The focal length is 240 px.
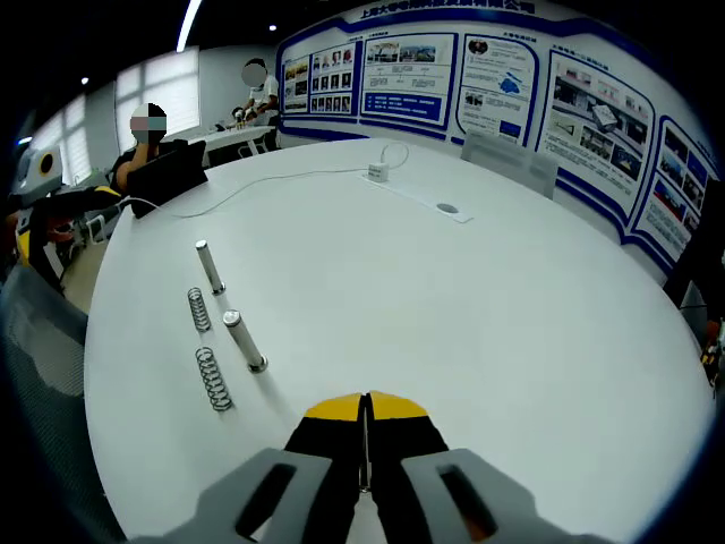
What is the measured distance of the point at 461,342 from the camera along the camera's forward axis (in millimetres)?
190

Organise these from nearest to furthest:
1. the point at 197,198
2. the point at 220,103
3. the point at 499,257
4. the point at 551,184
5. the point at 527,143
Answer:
1. the point at 499,257
2. the point at 197,198
3. the point at 551,184
4. the point at 527,143
5. the point at 220,103

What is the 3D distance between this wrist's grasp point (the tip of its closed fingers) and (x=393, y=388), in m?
0.038

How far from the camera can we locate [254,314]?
19.7 centimetres

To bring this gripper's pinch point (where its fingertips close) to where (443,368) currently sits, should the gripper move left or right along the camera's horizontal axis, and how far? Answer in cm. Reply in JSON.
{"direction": "right", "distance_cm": 5.6}

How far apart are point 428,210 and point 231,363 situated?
0.362m

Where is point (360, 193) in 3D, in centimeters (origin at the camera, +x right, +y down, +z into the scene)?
(-1.0, -16.2, 42.0)

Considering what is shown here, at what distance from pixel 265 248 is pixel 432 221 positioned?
0.246 m

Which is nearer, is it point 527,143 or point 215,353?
point 215,353

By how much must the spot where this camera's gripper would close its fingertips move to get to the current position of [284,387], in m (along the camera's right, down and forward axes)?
(-0.062, 0.013, 0.025)

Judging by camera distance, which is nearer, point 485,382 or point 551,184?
point 485,382

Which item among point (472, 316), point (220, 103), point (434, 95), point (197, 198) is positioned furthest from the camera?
point (220, 103)

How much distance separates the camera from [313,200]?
38.6 cm

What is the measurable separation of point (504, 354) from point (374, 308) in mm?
127

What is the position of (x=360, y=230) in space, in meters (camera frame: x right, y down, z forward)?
(-0.007, -0.068, 0.315)

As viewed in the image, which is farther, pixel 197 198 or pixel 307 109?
pixel 307 109

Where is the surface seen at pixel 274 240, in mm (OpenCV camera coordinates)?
(-117, -51, 286)

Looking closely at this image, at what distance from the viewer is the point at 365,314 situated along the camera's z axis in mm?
208

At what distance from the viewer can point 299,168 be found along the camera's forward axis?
0.540 meters

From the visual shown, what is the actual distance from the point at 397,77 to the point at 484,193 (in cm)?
226.7

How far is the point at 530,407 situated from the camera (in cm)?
14.0

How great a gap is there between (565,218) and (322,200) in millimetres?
694

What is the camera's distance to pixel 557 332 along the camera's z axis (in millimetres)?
199

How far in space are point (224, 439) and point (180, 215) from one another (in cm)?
42.0

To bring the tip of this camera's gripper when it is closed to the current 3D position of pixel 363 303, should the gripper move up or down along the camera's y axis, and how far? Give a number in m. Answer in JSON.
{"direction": "up", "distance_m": 0.042}

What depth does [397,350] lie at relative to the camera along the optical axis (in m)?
0.182

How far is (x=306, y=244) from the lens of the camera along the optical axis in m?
0.284
